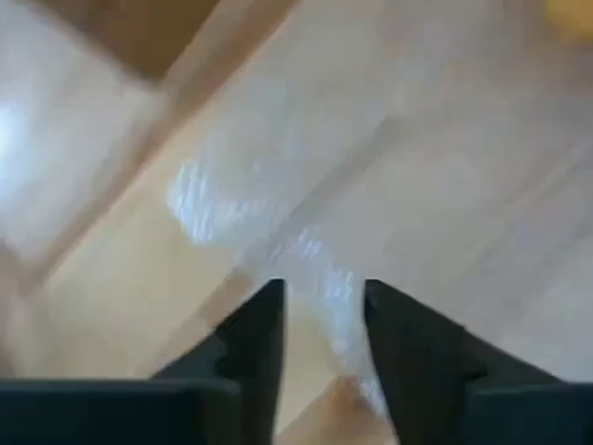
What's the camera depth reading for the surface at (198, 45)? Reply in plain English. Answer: In camera coordinates, the surface at (198, 45) has a depth of 26.4 cm.
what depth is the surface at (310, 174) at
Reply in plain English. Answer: The depth at the surface at (310, 174) is 25.0 cm.
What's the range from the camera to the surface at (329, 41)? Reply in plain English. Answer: The depth at the surface at (329, 41) is 25.0 cm.
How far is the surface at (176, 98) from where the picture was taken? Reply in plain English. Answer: The depth at the surface at (176, 98) is 26.6 cm.
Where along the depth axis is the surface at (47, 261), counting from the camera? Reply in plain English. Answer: From where the picture was taken, the surface at (47, 261) is about 28.0 cm away.
